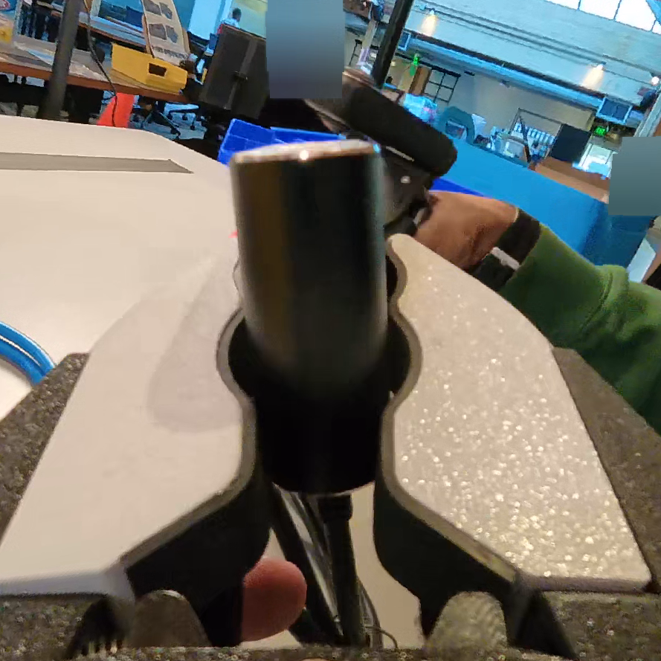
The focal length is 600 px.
The point at (330, 164) is how far from the camera? In cm, please. The camera sees the point at (330, 164) at a depth of 8.3 centimeters.
Where along the depth axis is the point at (561, 224), counting from the camera? In cm, please. In this image, the depth of the point at (561, 224) is roughly 98.6 centimeters.
What's the distance from my viewpoint to the point at (336, 257)? In cm, please. The point at (336, 257) is at a depth of 8.6 centimeters.
Give an estimate of the distance between the point at (330, 164) and the point at (336, 257). In cm, please. Straight-line distance, the point at (330, 164) to the point at (336, 257): 1.3 centimeters.
I'd like to know the distance between the point at (602, 294) and the point at (291, 558). In cm, please. The distance separating the point at (602, 294) and the point at (291, 558) is roughly 36.3 centimeters.
Camera-wise, the point at (291, 558) or the point at (73, 599), which is closer? The nearer to the camera, of the point at (291, 558) and the point at (73, 599), is the point at (73, 599).
So how far away from us is the point at (91, 220) in this picture? In cm, please. Relative to the camera, the point at (91, 220) sits at a depth of 49.2 centimeters.
